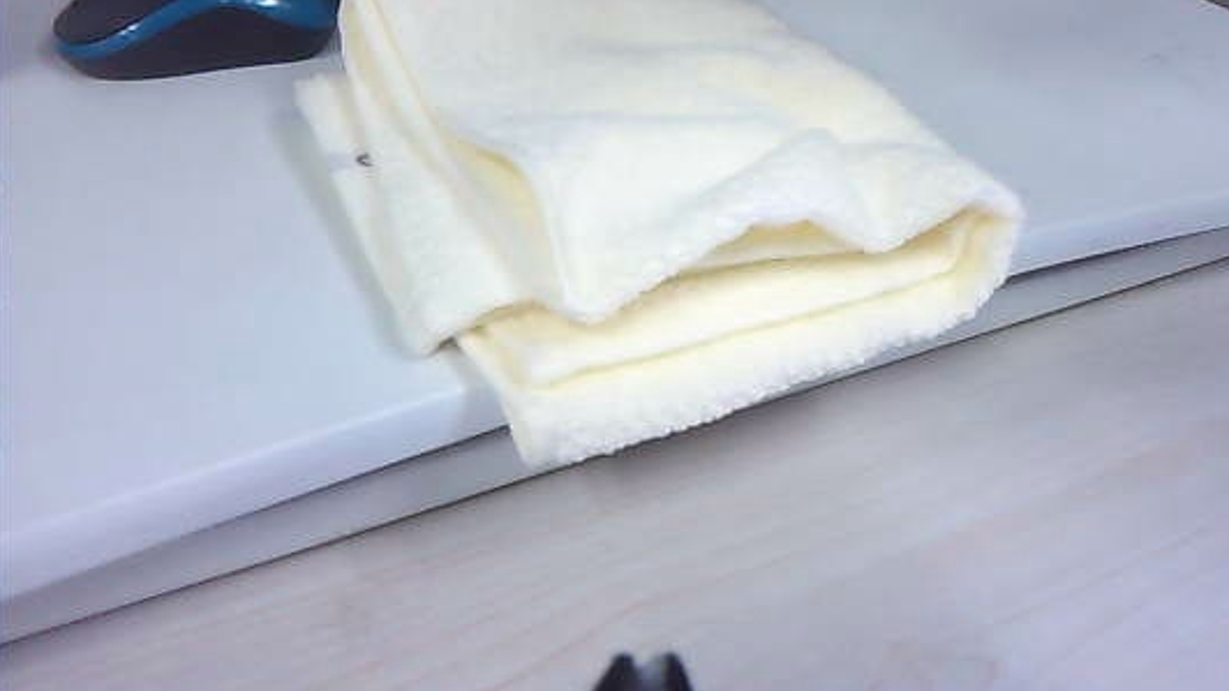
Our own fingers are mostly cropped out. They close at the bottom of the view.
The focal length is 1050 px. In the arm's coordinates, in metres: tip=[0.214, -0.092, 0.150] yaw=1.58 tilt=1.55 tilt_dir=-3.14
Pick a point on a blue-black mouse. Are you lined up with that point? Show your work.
Blue-black mouse: pixel (192, 12)
Spot straight below the gripper: below the picture
Error right in the picture ≈ -0.189 m
Error up in the picture ≈ 0.303 m
Picture right, in the arm's axes = (cos(yaw), sin(yaw)) = (cos(1.58), sin(1.58)) = (-0.009, 1.000)
Picture up, in the arm's axes = (-sin(yaw), cos(yaw)) = (-1.000, -0.009)
Move = error right * picture right + error up * picture up = -0.189 * (-0.009, 1.000) + 0.303 * (-1.000, -0.009) = (-0.301, -0.192) m
Target = tip + move = (0.214, -0.092) + (-0.301, -0.192) = (-0.087, -0.284) m
Distance to move = sqrt((-0.301)^2 + (-0.192)^2) = 0.357 m
Lined up (within 0.02 m)? 0.357 >= 0.02, so no
